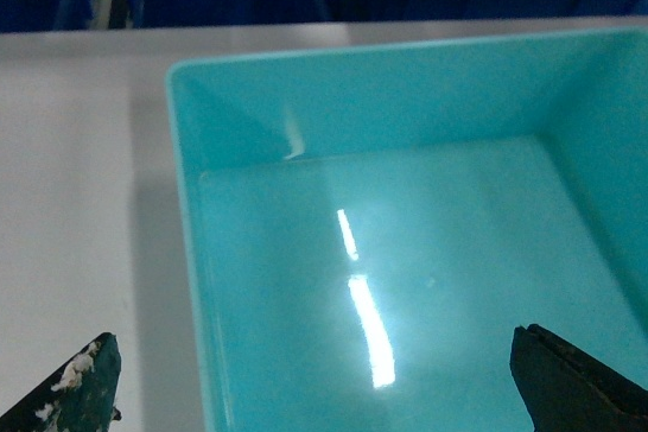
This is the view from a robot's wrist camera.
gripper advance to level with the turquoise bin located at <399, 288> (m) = 0.186
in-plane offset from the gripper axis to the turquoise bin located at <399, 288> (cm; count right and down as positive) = [+7.5, +12.4]
